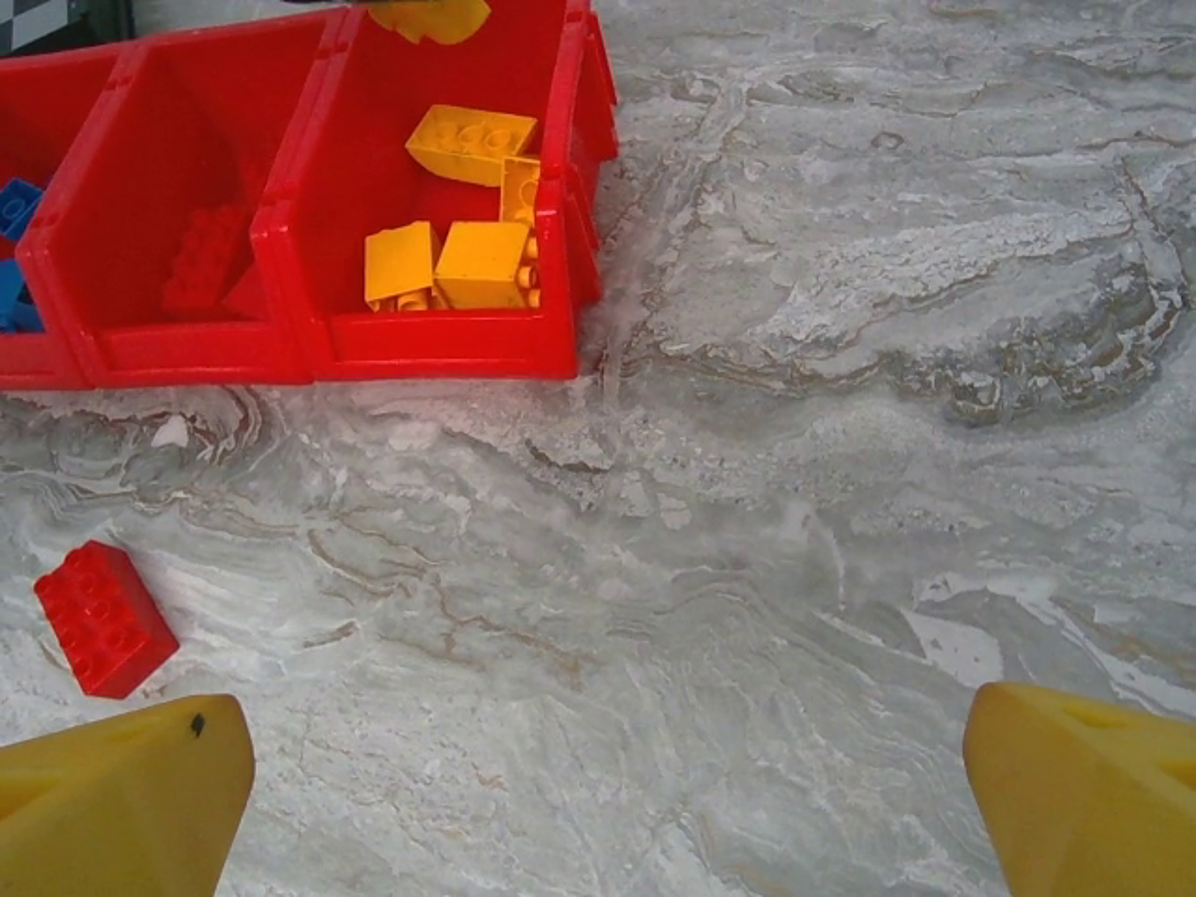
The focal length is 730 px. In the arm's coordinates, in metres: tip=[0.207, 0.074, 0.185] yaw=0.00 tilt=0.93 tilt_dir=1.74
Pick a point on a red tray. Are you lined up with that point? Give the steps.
Red tray: at (449, 348)
Where the gripper would land if lowered straight down: (722, 782)
Error right in the picture: about -0.092 m
Error up in the picture: about 0.161 m
Picture right, in the arm's axes = (cos(yaw), sin(yaw)) = (cos(0.00), sin(0.00)) = (1.000, 0.000)
Picture up, in the arm's axes = (-sin(yaw), cos(yaw)) = (0.000, 1.000)
Move = error right * picture right + error up * picture up = -0.092 * (1.000, 0.000) + 0.161 * (0.000, 1.000) = (-0.092, 0.161) m
New position = tip + move = (0.207, 0.074) + (-0.092, 0.161) = (0.115, 0.235) m
Distance to move = sqrt((-0.092)^2 + 0.161^2) = 0.185 m
Lined up (within 0.02 m)? 0.185 >= 0.02, so no
